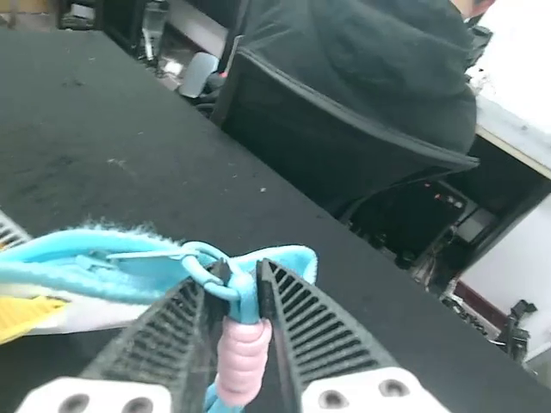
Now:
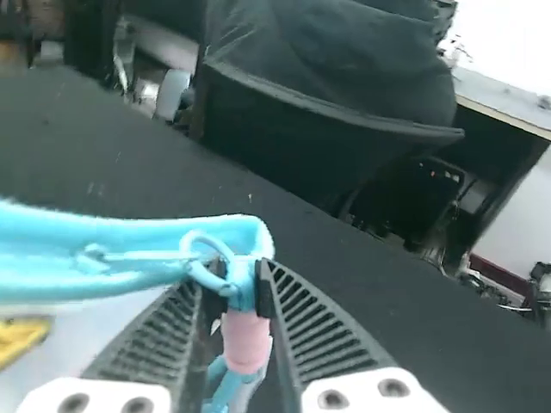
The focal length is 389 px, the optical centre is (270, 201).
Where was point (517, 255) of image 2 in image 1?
[504, 290]
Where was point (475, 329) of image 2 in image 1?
[458, 354]
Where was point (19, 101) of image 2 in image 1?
[52, 59]
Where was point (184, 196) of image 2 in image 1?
[200, 179]
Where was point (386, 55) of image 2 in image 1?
[416, 75]
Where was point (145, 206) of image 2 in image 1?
[161, 182]
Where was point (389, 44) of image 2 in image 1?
[421, 65]
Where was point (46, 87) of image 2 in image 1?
[80, 49]
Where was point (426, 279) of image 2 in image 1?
[419, 298]
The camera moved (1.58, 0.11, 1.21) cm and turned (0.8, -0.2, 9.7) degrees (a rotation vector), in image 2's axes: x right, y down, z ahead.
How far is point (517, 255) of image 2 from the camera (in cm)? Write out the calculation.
In image 1: (504, 290)
Lens distortion: small
Corrected for the turn = (504, 290) rotated by (-0.8, 0.2, -9.7) degrees = (519, 255)
Parallax in x = 519 - 517 = 2 px, too small to triangulate
Depth by eye: about 152.6 cm
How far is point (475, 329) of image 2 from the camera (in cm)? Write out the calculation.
In image 1: (458, 354)
Lens distortion: small
Corrected for the turn = (458, 354) rotated by (-0.8, 0.2, -9.7) degrees = (484, 326)
Parallax in x = 484 - 475 = 9 px, too small to triangulate
Depth by eye: about 38.6 cm
